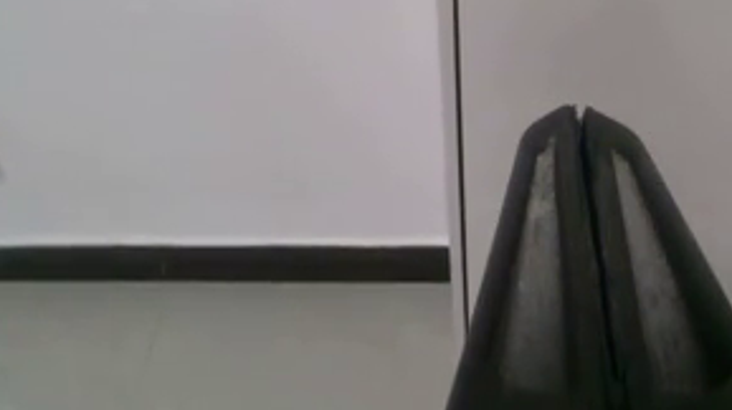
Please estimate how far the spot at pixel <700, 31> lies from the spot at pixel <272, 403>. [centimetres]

roughly 76.7 centimetres

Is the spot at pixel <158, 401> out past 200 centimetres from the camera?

nope

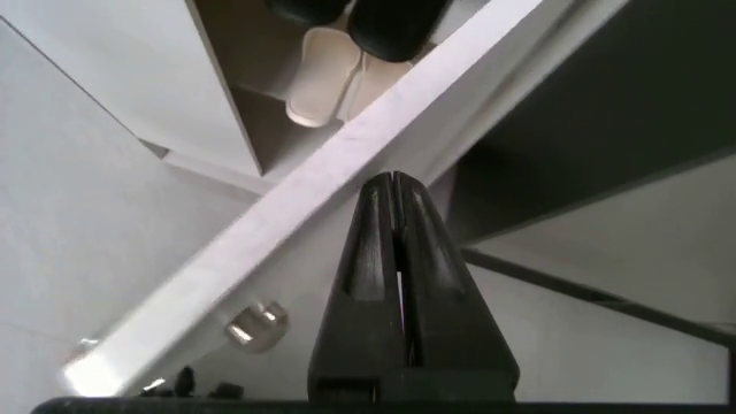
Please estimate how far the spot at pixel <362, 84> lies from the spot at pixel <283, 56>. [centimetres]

roughly 13.8 centimetres

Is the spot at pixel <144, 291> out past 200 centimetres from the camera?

nope

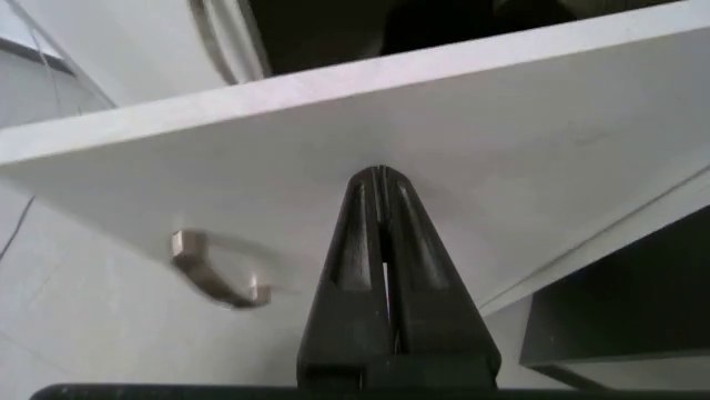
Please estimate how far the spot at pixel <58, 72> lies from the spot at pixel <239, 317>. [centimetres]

roughly 79.7 centimetres

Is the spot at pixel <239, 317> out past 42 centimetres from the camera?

yep

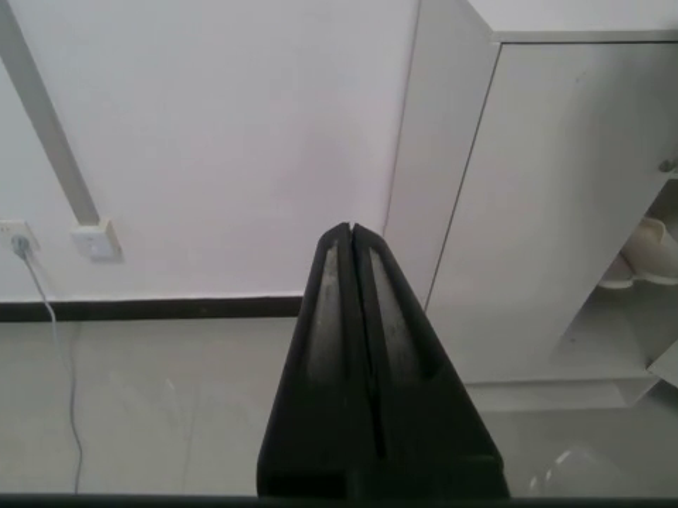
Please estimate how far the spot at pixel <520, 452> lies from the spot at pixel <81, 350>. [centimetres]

roughly 100.2 centimetres

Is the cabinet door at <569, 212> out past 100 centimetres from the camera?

nope

